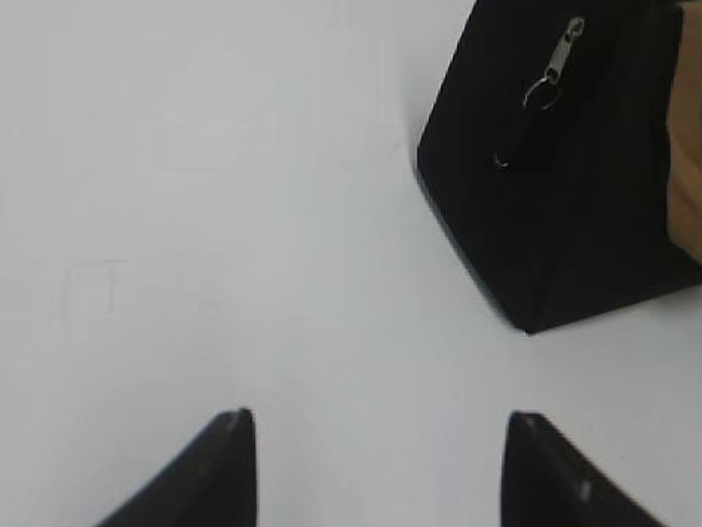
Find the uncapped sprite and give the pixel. This photo doesn't show any uncapped sprite.
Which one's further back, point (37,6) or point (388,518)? point (37,6)
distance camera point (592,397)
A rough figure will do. approximately 40 cm
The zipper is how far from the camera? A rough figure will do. approximately 36 cm
